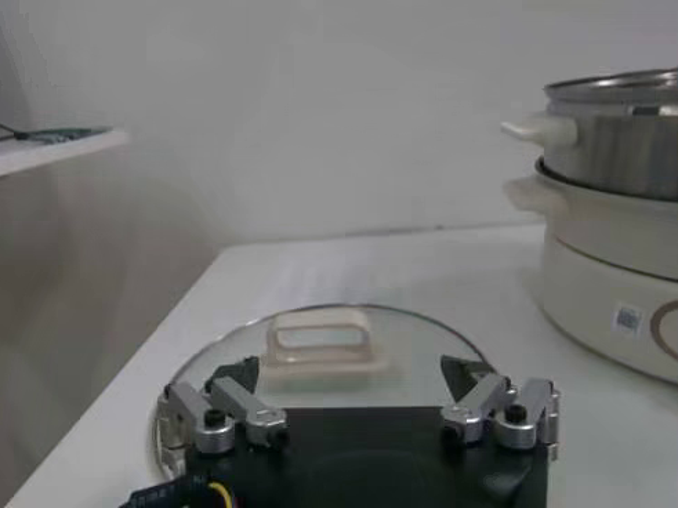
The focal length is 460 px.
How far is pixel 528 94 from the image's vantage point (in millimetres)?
666

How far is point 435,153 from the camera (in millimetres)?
706

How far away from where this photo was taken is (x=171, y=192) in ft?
2.479

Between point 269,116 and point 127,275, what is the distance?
391 mm

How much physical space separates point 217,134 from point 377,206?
0.920ft

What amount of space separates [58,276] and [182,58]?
0.464 metres

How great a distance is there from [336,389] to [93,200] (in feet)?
1.989

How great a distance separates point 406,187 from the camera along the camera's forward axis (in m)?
0.726

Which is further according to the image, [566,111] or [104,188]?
[104,188]

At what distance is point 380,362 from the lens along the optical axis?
370 millimetres

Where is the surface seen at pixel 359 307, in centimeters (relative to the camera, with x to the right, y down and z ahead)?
(2.3, 6.1, 51.7)

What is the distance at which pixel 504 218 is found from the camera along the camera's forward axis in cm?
73.1

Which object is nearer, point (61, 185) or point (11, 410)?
point (61, 185)

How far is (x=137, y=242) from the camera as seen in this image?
0.790m

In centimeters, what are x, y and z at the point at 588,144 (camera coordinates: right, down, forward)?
(19.0, -8.4, 35.0)

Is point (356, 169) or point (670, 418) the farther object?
point (356, 169)

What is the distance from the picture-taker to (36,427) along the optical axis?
959mm

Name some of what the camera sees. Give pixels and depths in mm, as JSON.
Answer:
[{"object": "cover", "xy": [319, 362], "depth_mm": 373}]
